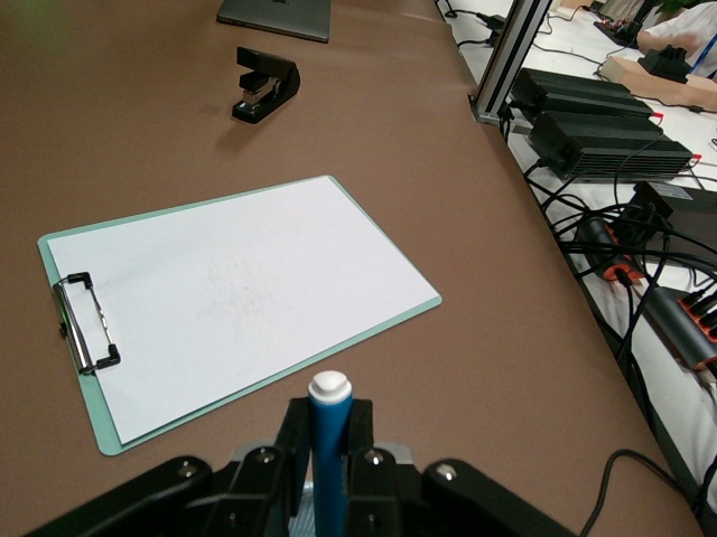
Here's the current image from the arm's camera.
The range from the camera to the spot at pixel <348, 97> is 27.6 inches.
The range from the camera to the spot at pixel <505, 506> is 3.8 inches.
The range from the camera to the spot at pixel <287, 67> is 24.1 inches.
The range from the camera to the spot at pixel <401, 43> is 36.9 inches.
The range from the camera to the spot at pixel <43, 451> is 10.7 inches.
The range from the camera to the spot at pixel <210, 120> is 22.5 inches.
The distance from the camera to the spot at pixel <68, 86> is 21.8 inches.
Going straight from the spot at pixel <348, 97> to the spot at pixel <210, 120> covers 9.3 inches.
